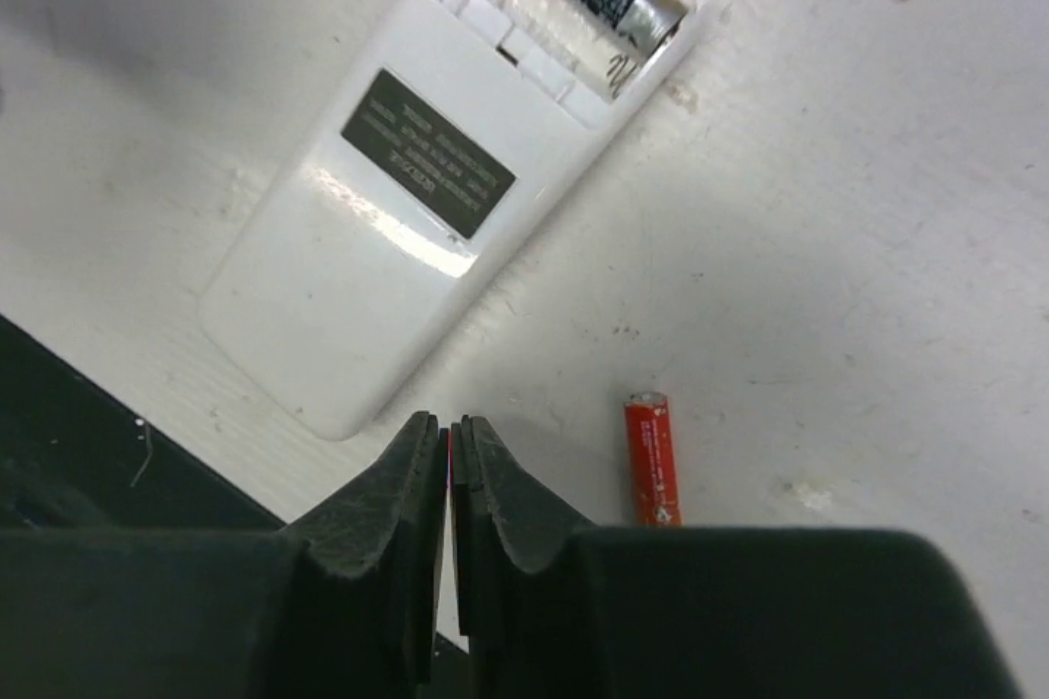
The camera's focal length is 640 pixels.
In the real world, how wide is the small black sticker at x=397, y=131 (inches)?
0.6 inches.
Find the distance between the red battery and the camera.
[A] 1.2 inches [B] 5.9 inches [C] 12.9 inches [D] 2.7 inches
[B]
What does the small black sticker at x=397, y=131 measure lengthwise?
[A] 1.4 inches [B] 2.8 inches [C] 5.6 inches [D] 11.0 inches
[A]
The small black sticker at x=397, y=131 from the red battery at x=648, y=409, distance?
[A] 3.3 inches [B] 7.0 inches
[A]
